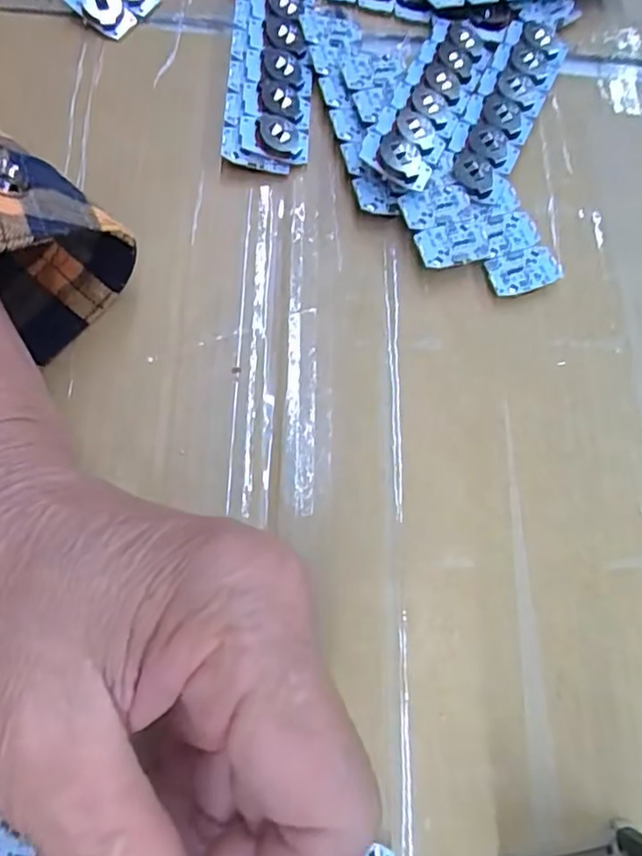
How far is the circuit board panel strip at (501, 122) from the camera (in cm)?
27.7
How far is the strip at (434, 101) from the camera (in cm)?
26.7
